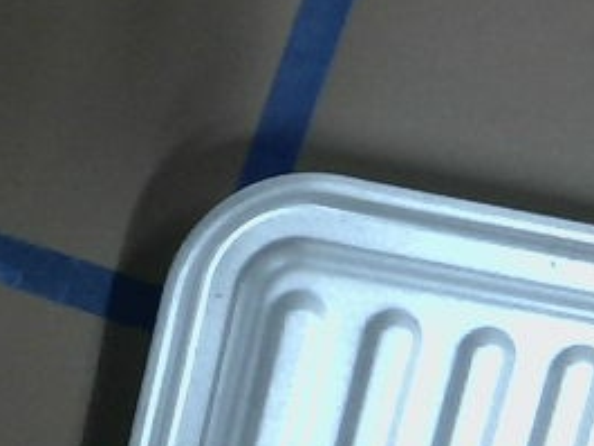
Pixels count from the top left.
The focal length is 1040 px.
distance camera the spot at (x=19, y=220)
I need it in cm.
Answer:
20.6 centimetres.
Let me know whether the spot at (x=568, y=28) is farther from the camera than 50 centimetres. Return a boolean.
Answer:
False
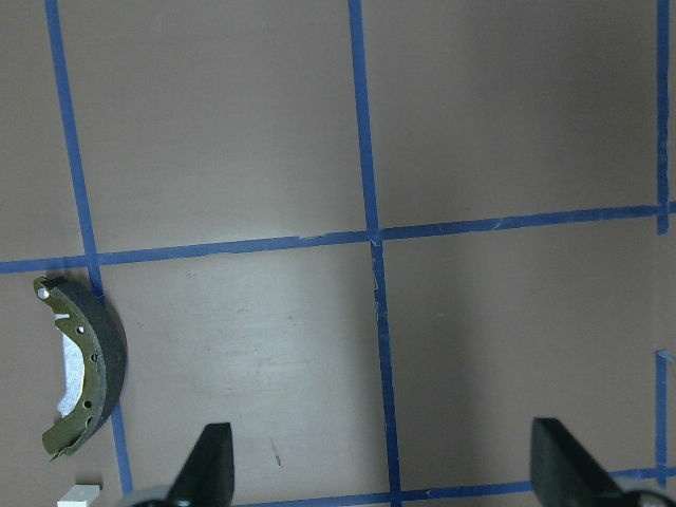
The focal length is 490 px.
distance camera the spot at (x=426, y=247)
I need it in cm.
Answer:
41.5 centimetres.
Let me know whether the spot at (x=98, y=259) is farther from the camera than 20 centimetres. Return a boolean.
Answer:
True
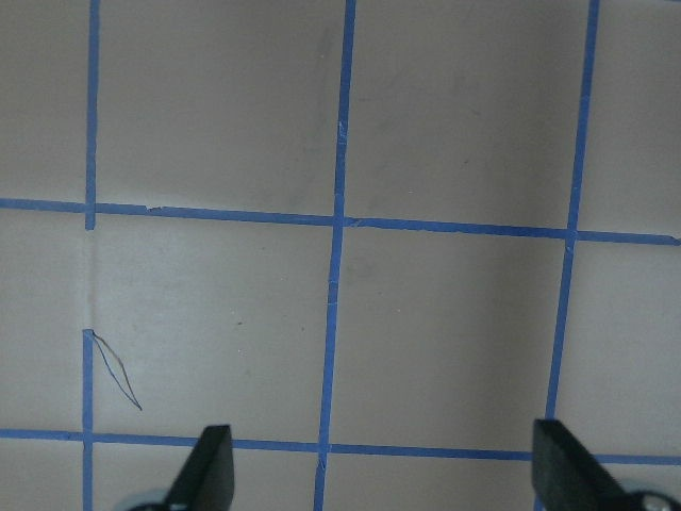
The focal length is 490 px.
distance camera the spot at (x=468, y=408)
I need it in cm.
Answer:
52.6 centimetres.
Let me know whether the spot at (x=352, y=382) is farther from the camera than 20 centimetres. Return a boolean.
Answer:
True
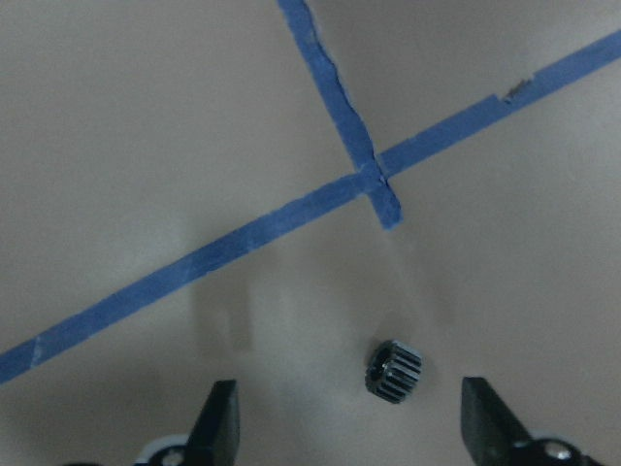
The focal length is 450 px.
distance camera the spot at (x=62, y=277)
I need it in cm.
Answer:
16.2 centimetres.
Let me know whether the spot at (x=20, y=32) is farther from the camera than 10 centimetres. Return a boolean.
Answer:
True
